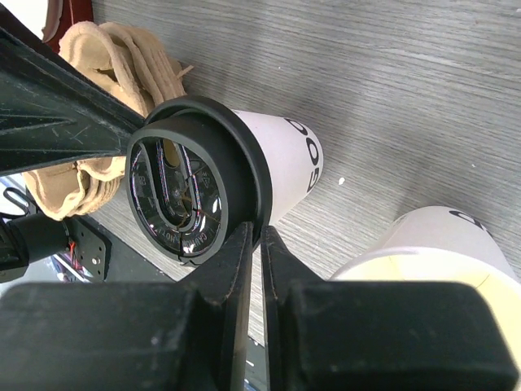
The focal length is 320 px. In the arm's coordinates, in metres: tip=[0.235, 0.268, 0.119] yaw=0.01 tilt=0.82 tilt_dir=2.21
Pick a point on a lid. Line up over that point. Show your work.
Lid: at (195, 187)
Going straight down, the gripper lands at: (334, 190)
Offset right in the picture ≈ -0.025 m
Offset up in the picture ≈ 0.021 m
Picture right, in the arm's axes = (cos(yaw), sin(yaw)) = (cos(0.01), sin(0.01)) = (1.000, 0.010)
Picture up, in the arm's axes = (-sin(yaw), cos(yaw)) = (-0.010, 1.000)
Move = offset right * picture right + offset up * picture up = -0.025 * (1.000, 0.010) + 0.021 * (-0.010, 1.000) = (-0.025, 0.021) m
Goal = tip + move = (0.235, 0.268) + (-0.025, 0.021) = (0.210, 0.289) m
Distance to move = sqrt((-0.025)^2 + 0.021^2) = 0.033 m
Lined up to begin with (within 0.02 m)? 0.033 >= 0.02, so no
